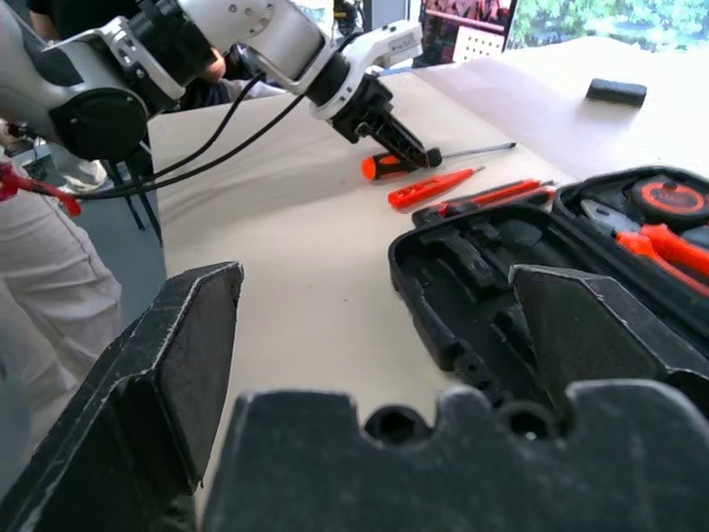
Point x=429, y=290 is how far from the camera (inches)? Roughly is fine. about 12 inches
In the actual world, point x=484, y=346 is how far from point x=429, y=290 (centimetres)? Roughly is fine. about 6 centimetres
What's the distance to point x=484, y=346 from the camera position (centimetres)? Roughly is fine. about 26 centimetres
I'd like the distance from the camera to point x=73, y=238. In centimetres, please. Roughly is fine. about 83 centimetres
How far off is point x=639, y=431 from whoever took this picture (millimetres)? about 47 millimetres
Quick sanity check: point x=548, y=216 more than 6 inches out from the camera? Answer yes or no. yes
